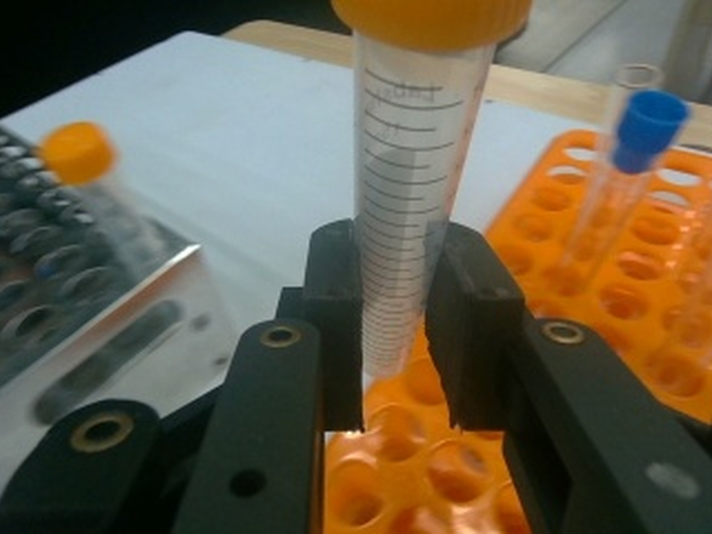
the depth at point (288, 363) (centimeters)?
The camera is 6.6 cm from point (288, 363).
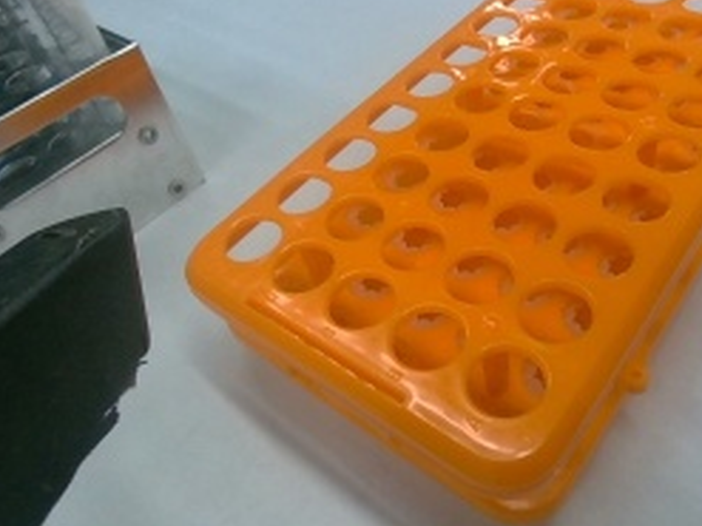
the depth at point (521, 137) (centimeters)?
The camera is 19.2 cm from point (521, 137).
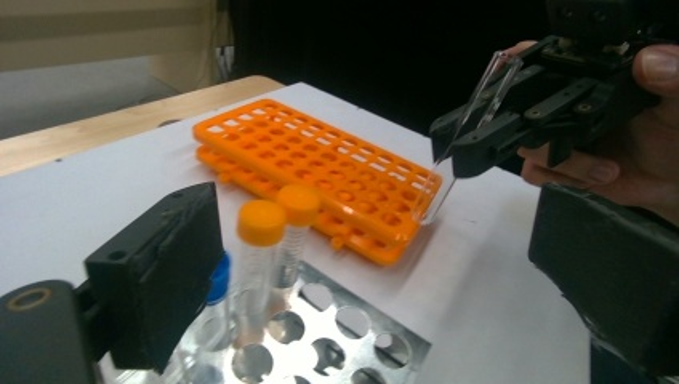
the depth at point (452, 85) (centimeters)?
The camera is 104.9 cm from point (452, 85).
